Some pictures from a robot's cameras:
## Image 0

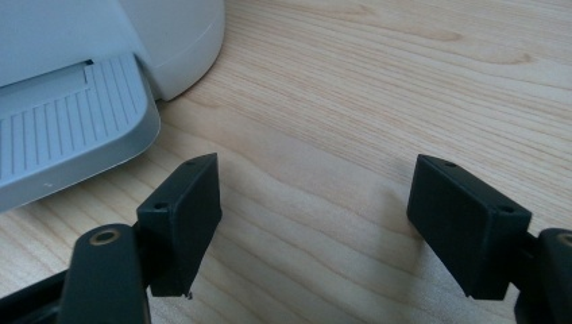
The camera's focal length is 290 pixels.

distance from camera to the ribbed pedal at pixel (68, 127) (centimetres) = 8.8
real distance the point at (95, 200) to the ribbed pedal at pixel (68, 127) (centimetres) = 3.3
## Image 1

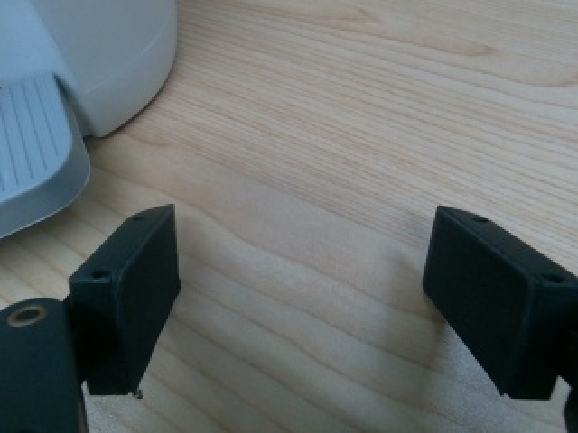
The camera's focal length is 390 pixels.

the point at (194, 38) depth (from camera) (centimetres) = 15.4
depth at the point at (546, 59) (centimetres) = 15.4
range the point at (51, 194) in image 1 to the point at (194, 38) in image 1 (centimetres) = 9.6
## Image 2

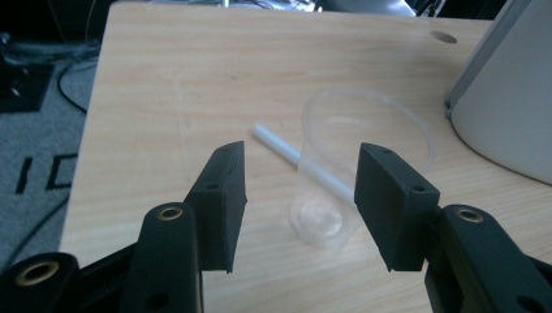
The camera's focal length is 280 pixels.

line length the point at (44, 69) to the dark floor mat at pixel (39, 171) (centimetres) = 57.9
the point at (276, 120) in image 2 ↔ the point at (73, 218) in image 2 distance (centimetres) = 18.5
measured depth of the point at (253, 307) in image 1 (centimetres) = 10.3
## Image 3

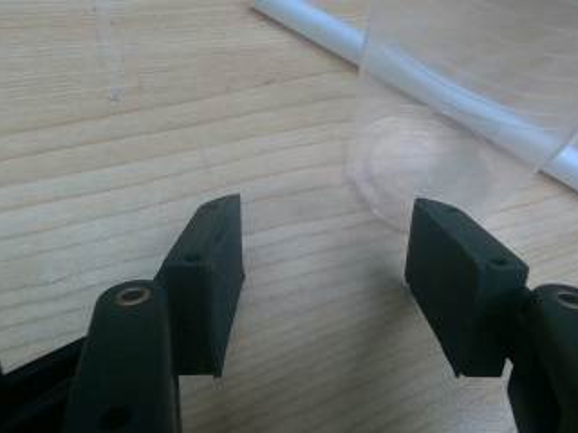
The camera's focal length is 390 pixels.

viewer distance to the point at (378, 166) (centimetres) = 11.8
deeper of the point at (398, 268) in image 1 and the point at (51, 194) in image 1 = point at (398, 268) in image 1
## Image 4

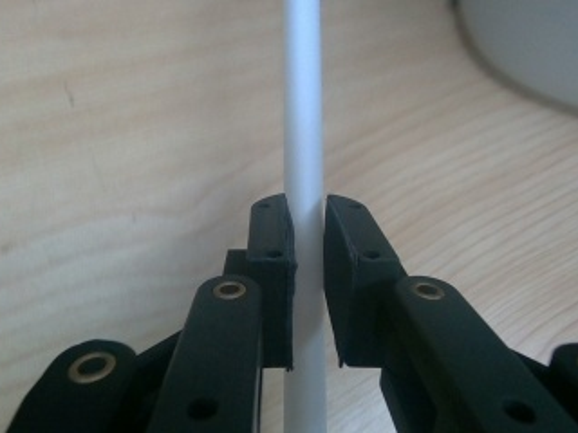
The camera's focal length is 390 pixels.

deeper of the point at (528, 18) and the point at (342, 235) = point at (528, 18)
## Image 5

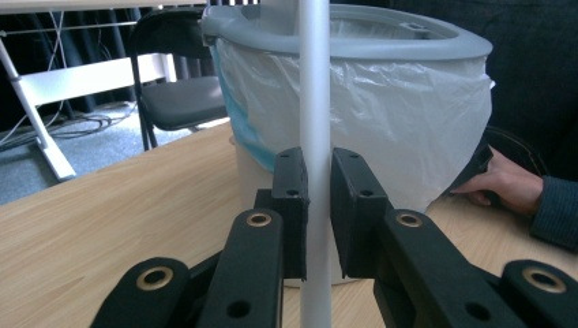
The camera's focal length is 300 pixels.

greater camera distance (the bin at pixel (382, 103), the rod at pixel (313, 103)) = bin
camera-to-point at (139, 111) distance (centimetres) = 105.1
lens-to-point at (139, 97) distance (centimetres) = 100.8
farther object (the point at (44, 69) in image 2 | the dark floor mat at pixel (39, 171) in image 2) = point at (44, 69) in image 2
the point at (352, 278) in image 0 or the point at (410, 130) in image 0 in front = point at (352, 278) in image 0
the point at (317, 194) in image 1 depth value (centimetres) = 12.1
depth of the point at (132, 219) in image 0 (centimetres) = 10.6
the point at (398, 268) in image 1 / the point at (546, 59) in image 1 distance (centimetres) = 10.9
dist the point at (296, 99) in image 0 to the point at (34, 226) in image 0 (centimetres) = 11.2
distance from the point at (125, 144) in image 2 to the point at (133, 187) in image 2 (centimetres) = 4.6
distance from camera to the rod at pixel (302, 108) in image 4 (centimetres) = 10.2
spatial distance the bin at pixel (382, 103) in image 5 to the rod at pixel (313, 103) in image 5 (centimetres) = 9.1
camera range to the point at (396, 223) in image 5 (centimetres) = 7.2
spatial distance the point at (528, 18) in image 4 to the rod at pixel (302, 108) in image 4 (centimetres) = 14.6
